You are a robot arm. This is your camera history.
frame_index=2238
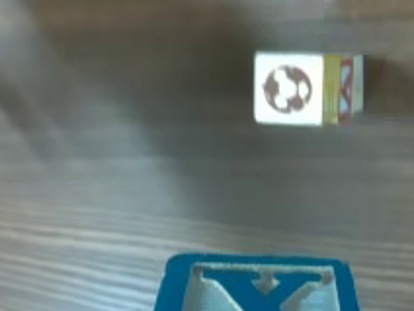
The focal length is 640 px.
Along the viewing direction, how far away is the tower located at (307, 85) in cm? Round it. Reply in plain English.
Somewhere near 26cm.
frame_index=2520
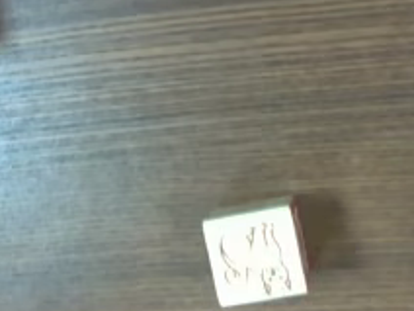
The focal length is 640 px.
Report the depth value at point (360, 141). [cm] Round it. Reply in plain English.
Point (360, 141) sits about 23cm away.
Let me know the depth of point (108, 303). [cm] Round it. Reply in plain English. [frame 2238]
44cm, roughly.
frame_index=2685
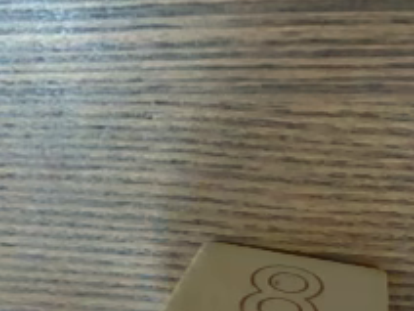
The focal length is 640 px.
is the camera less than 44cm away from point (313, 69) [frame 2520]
yes
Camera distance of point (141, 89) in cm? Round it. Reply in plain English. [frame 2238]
The depth is 40cm.
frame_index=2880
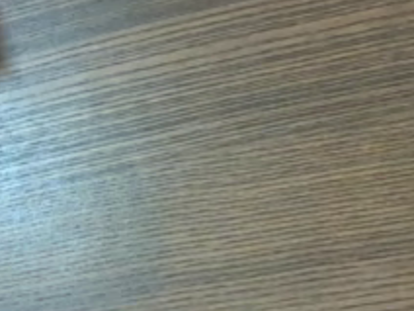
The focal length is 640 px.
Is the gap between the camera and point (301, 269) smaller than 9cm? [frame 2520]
no
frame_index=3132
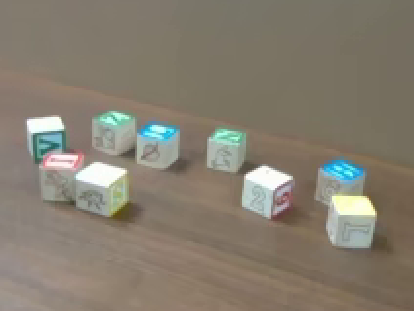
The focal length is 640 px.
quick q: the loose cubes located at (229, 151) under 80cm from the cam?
yes
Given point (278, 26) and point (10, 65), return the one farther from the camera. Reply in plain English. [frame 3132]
point (10, 65)
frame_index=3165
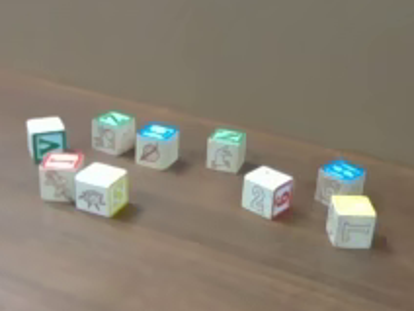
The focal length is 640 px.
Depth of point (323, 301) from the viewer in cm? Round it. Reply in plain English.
I'd say 42cm.
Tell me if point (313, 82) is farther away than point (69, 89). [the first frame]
no
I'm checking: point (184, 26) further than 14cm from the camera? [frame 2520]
yes
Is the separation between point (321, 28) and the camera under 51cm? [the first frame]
yes
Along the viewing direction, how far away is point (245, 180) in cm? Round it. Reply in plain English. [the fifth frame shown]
Looks like 52cm.
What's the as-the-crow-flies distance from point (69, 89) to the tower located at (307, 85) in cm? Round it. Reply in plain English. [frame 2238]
21cm or so.
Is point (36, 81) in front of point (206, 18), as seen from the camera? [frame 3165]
no
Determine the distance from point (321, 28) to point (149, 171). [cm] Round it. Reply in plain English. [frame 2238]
It comes to 14cm.
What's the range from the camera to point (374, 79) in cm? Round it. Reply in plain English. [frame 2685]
About 9cm.
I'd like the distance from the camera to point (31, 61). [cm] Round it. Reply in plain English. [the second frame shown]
Looks like 25cm.
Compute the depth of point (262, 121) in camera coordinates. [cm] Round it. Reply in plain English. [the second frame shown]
Roughly 24cm from the viewpoint.
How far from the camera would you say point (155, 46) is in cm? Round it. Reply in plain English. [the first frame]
About 39cm from the camera.
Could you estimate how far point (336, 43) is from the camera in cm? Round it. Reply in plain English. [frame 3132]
Its depth is about 62cm.
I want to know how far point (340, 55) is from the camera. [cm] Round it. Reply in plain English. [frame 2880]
I'd estimate 23cm.
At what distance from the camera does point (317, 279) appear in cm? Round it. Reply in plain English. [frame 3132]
The depth is 44cm.
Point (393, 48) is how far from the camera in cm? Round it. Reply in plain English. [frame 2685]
Estimated at 9cm.
